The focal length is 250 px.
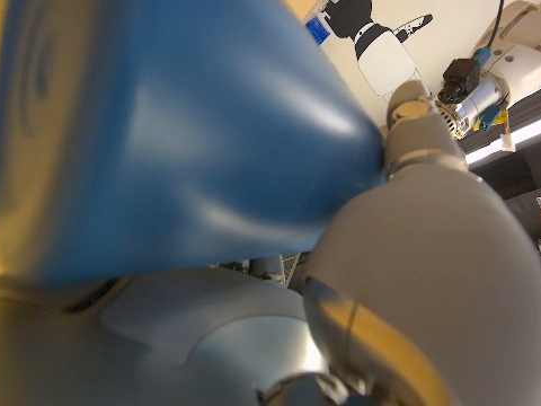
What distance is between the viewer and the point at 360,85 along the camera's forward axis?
370.7cm

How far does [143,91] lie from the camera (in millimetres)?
59

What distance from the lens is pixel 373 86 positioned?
3.661 m

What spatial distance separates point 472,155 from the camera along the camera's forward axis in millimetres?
2656

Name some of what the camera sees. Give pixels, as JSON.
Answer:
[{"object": "bottle", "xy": [166, 124]}]
